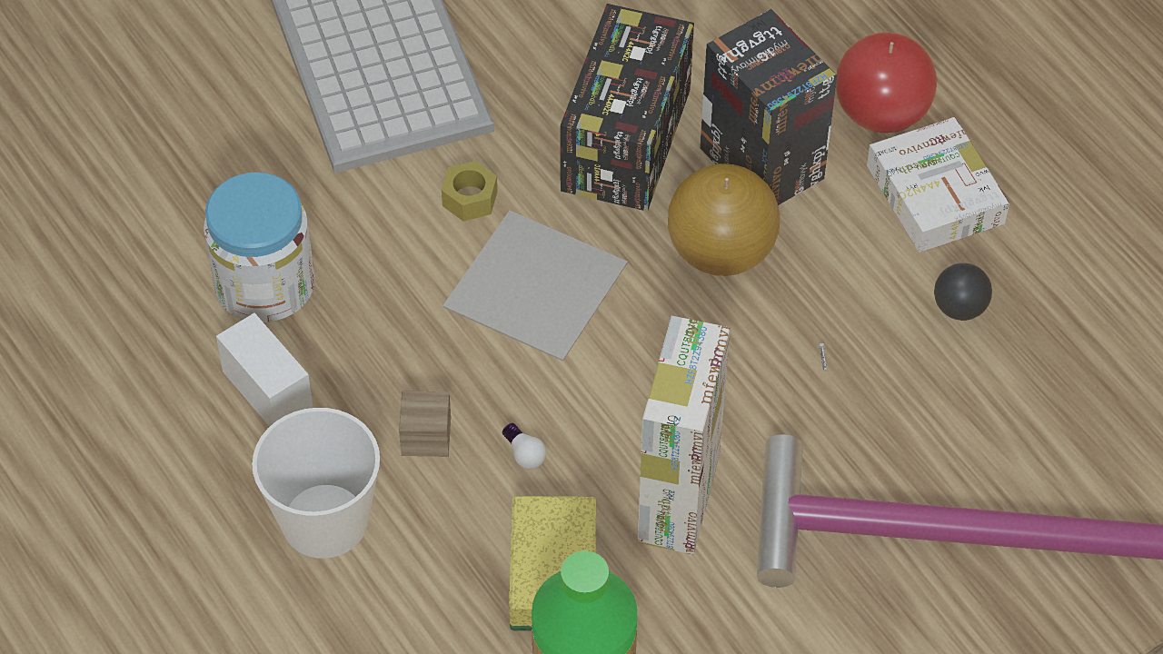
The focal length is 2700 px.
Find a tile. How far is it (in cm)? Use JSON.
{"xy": [535, 285], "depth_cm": 202.7}
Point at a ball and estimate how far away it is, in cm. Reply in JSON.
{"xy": [963, 292], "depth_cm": 198.0}
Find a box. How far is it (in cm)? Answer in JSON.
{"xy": [937, 184], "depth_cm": 205.0}
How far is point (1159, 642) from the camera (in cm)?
185.8
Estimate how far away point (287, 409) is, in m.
1.94
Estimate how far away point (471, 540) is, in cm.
190.2
